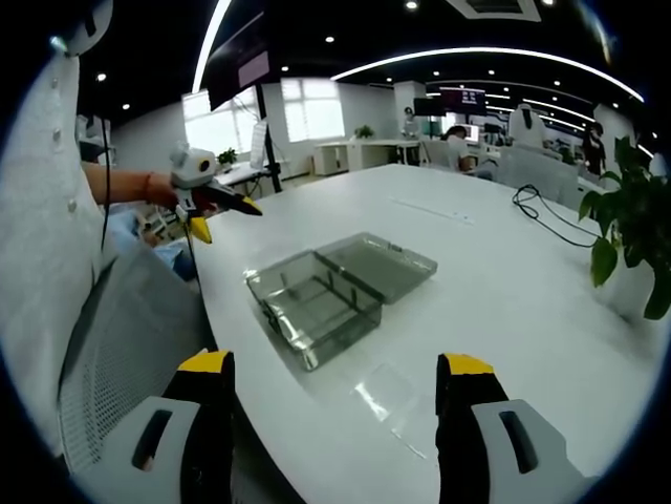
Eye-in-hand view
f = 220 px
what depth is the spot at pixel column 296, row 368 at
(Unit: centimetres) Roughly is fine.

22 centimetres

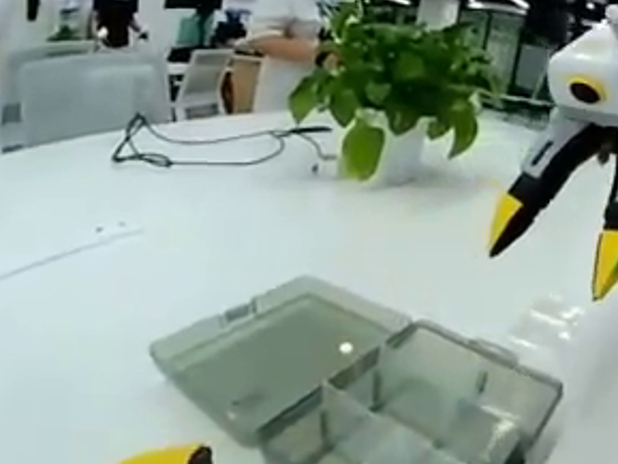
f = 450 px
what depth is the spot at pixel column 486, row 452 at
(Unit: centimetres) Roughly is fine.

25 centimetres

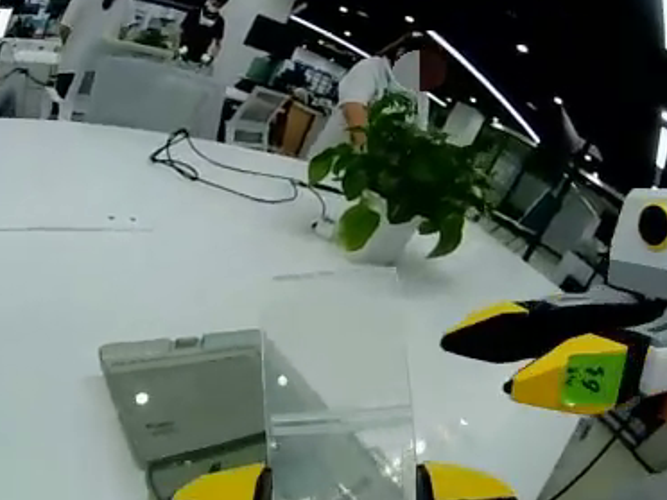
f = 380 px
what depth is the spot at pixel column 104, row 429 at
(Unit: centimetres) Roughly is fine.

22 centimetres

